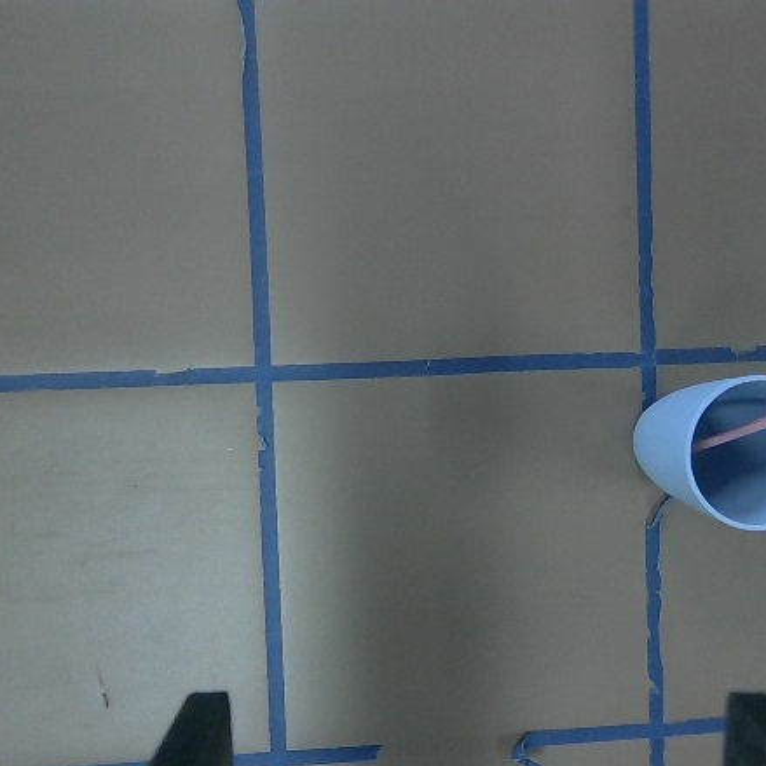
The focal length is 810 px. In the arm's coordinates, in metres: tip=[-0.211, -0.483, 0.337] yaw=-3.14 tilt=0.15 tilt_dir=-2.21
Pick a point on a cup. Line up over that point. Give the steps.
Cup: pixel (759, 480)
Going straight down, the gripper lands at: (385, 520)
Gap right in the picture ≈ 0.208 m
Gap up in the picture ≈ 0.023 m
Picture right, in the arm's axes = (cos(yaw), sin(yaw)) = (cos(-3.14), sin(-3.14)) = (-1.000, -0.002)
Picture up, in the arm's axes = (-sin(yaw), cos(yaw)) = (0.002, -1.000)
Move = gap right × picture right + gap up × picture up = 0.208 × (-1.000, -0.002) + 0.023 × (0.002, -1.000) = (-0.208, -0.023) m
Target = tip + move = (-0.211, -0.483) + (-0.208, -0.023) = (-0.419, -0.506) m
Distance to move = √((-0.208)² + (-0.023)²) = 0.209 m
Lined up before moving (within 0.02 m)? 0.209 ≥ 0.02, so no
